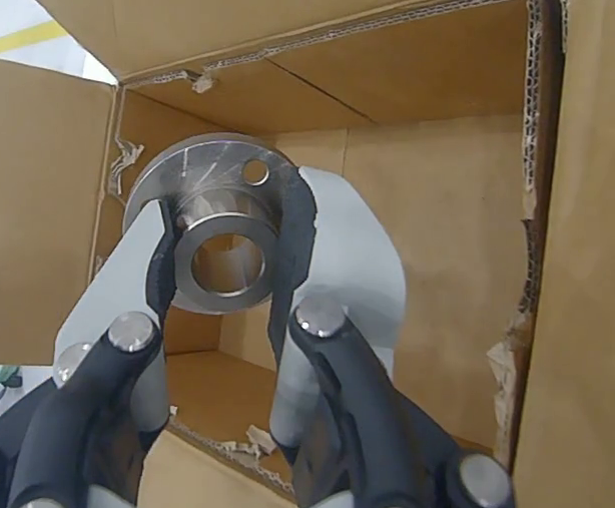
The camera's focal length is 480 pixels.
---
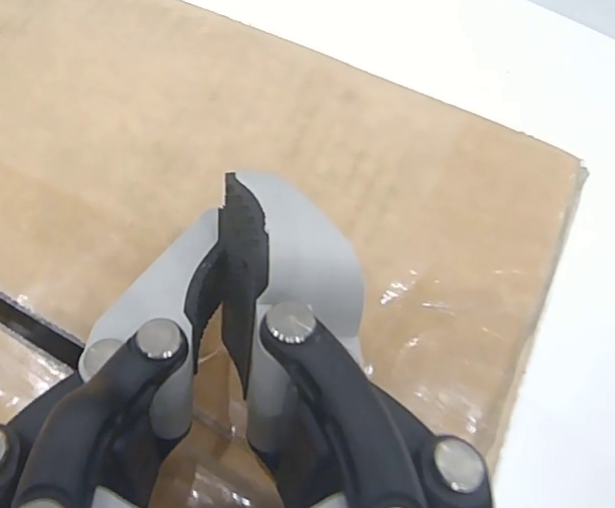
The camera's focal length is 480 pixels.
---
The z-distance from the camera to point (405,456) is 0.074 m.
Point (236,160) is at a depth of 0.141 m.
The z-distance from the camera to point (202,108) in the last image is 0.146 m.
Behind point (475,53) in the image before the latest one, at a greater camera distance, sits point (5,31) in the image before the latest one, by 2.085 m.
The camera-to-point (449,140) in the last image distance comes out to 0.151 m.
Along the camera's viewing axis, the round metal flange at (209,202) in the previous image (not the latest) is 0.125 m out.
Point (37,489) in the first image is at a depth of 0.061 m.
